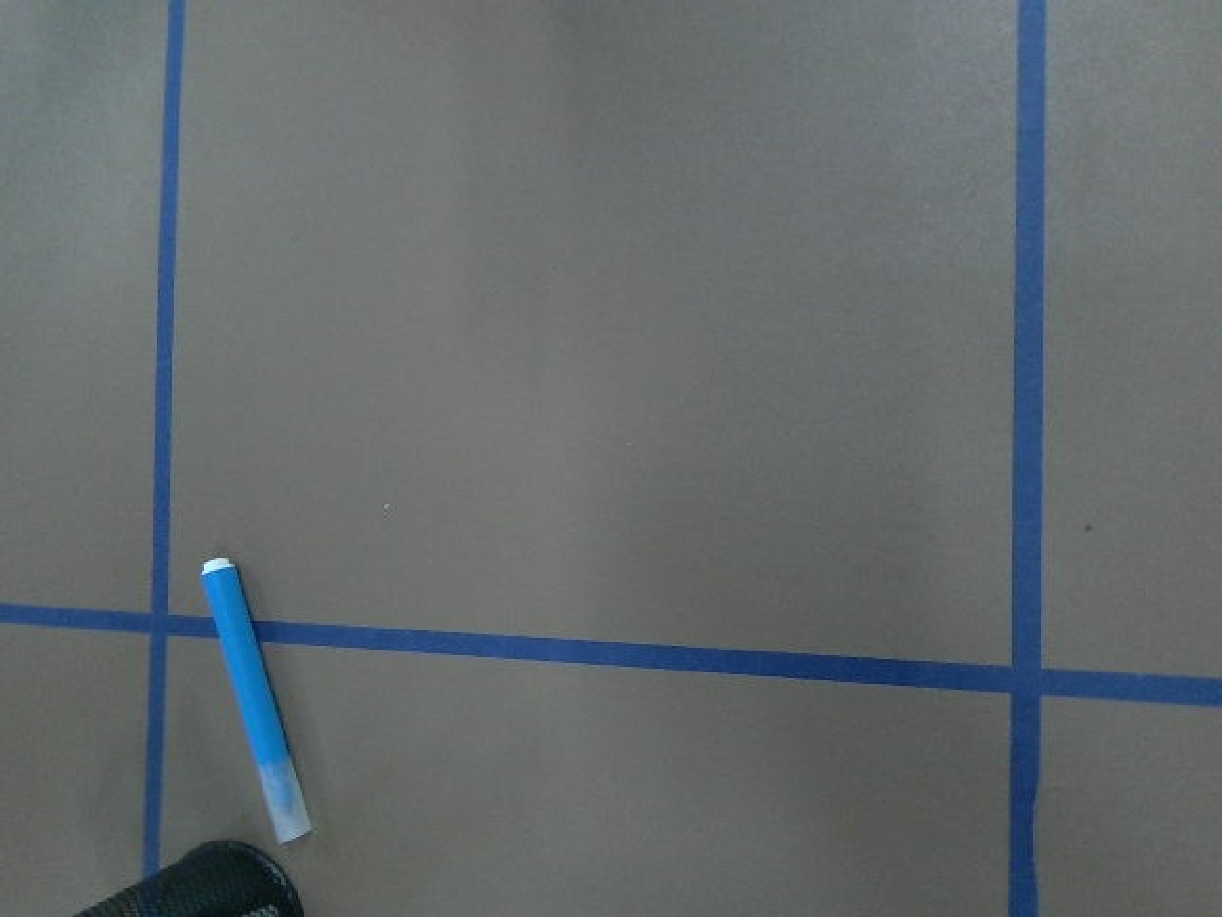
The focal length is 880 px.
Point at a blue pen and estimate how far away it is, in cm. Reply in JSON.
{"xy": [277, 774], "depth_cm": 40.4}
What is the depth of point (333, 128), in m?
0.421
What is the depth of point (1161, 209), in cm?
32.1
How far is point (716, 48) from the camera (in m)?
0.370
